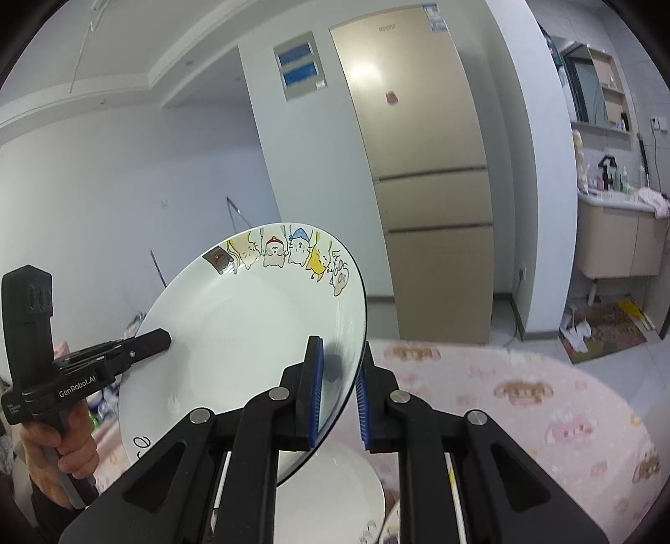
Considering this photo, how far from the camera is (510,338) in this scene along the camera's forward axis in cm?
123.8

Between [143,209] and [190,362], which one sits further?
[143,209]

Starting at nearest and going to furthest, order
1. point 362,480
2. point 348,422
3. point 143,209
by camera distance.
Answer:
point 362,480, point 348,422, point 143,209

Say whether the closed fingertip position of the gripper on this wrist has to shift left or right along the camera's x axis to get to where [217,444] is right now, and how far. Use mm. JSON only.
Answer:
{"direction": "left", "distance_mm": 37}

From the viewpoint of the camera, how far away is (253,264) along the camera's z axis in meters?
0.211

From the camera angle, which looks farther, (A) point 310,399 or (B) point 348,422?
(B) point 348,422

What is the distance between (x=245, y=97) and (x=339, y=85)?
2246mm

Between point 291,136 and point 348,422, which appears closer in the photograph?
point 348,422

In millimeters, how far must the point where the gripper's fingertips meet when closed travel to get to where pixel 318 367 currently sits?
32

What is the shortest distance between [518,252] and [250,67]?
2.340 metres

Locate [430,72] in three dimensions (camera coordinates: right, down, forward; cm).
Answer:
(39.4, -84.9, 74.4)

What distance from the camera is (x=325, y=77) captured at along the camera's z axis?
1.317m

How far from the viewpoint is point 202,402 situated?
15.4cm

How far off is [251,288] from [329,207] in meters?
1.677

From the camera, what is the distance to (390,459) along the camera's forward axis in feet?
0.826

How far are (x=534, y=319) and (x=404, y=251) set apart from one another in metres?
0.875

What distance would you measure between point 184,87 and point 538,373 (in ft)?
10.162

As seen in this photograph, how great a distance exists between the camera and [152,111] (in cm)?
179.8

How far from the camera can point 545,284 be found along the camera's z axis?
998 millimetres

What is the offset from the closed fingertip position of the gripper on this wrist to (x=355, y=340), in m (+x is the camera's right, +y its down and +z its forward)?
(0.008, -0.009, -0.018)

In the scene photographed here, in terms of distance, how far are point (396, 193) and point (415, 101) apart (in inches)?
16.91

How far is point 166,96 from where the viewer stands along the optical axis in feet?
5.828

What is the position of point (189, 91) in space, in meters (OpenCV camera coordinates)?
(-1.544, -2.001, 1.856)

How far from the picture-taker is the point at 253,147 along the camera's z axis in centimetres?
320.2

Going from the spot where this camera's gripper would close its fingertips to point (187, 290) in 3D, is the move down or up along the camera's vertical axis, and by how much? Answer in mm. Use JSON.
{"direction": "up", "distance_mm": 26}

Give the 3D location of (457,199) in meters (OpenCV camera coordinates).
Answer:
(0.521, -0.340, 0.967)

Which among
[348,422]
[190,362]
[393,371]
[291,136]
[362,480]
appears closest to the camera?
[190,362]
